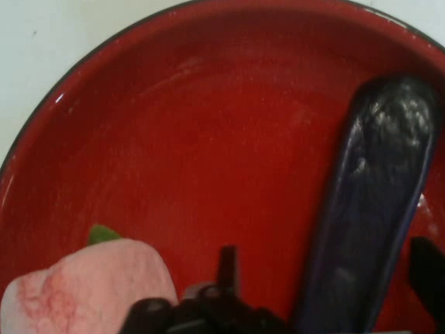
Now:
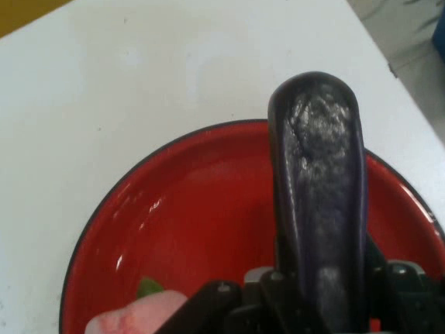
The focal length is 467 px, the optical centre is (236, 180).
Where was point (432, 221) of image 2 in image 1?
out of view
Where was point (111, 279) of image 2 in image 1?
[50, 229]
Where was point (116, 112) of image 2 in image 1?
[56, 10]
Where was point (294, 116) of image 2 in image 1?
moved
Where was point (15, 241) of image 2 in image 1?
out of view
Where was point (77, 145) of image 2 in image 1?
[6, 56]
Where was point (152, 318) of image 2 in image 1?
[91, 276]
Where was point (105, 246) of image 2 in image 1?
[39, 184]
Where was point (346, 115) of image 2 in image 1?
moved
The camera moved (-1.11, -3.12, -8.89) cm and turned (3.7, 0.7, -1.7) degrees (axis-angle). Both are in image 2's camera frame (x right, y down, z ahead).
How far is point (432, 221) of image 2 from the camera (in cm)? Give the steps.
Match in image 1: out of view, so can't triangulate
Depth by eye ≈ 28.4 cm
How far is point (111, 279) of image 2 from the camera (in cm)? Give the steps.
Match in image 1: (50, 229)
Lens distortion: small
With the camera's turn undone = (50, 229) rotated by (-3.7, -0.7, 1.7) degrees = (40, 254)
Shift in x = 40 - 111 = -71 px
Pixels from centre = 40 - 236 = -196 px
Depth = (focal length × move right - pixels from centre × move ahead) / shift = (467 × (-1.11) - (-196) × (-8.89)) / (-71) = (-518.37 - 1742.44) / (-71) = -2260.81 / (-71) = 31.8 cm
